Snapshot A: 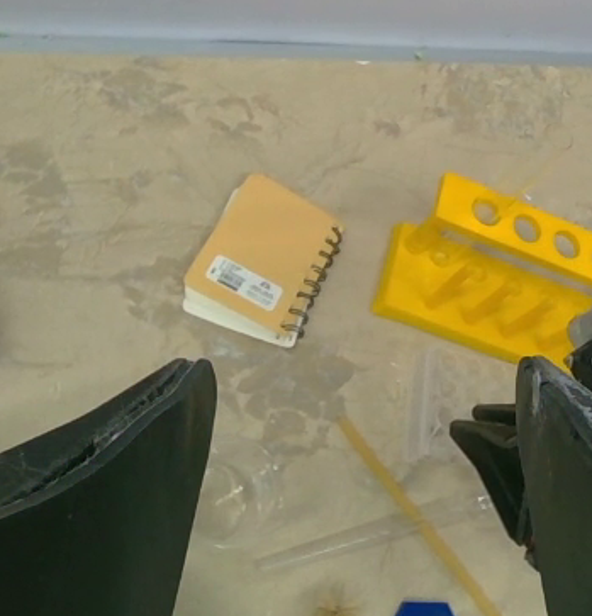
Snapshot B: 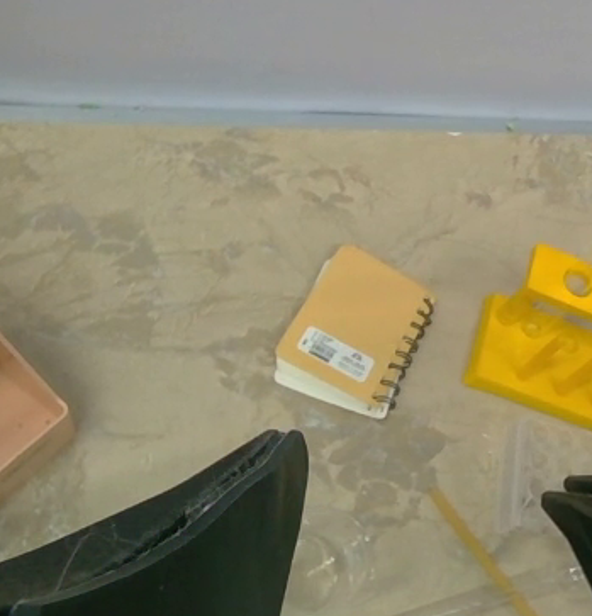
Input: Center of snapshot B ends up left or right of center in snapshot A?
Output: left
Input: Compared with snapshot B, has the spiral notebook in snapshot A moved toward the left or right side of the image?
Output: left
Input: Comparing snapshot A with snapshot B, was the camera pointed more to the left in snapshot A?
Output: no
